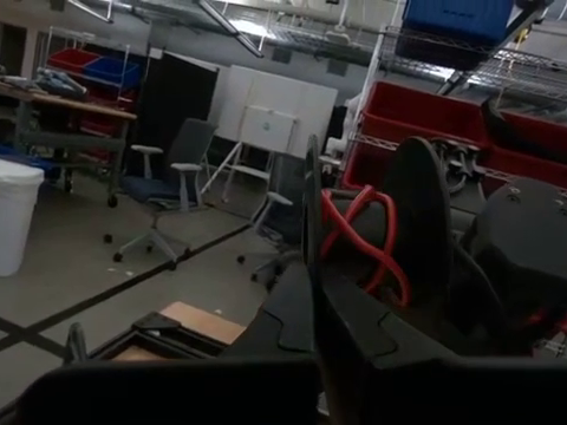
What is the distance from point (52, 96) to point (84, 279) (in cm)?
171.7

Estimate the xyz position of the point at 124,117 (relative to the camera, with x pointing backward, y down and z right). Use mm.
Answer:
(-3563, -889, -1486)

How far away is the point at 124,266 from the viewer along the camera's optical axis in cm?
267.1

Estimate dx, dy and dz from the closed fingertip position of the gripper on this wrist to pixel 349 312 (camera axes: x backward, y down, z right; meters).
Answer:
(0.034, 0.000, 0.003)

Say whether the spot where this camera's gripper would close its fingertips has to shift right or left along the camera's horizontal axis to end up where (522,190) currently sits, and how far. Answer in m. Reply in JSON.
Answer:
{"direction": "right", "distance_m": 0.137}

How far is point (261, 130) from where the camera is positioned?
15.804 ft

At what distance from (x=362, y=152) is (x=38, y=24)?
542.2 cm

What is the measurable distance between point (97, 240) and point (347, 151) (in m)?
2.177

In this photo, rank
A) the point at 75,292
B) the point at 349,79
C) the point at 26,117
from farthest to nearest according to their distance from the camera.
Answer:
the point at 349,79 → the point at 26,117 → the point at 75,292

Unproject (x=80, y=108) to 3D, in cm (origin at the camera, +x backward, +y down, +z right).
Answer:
(-326.1, -89.7, -173.9)

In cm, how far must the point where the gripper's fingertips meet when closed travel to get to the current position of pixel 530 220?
17.0

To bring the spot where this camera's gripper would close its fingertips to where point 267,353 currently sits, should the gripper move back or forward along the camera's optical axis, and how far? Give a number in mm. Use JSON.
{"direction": "back", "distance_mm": 51}

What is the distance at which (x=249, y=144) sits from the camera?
194.01 inches

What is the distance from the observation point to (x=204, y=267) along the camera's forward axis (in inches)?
119.61

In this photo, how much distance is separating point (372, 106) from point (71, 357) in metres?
1.677

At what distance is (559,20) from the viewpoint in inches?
132.59

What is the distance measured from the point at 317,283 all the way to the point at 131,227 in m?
3.641

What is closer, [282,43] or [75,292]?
[75,292]

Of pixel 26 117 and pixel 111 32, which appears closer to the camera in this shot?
pixel 26 117

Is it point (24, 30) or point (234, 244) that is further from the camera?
point (24, 30)

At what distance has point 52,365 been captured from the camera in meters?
1.562

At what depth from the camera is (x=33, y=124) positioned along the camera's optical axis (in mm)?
3140

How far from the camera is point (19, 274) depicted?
217.8 cm

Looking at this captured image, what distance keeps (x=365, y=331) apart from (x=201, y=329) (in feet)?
2.197

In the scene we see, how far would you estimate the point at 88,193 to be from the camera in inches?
161.86

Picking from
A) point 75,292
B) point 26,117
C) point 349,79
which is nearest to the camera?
point 75,292

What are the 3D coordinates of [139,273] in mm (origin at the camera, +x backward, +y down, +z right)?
(-2610, 418, -985)
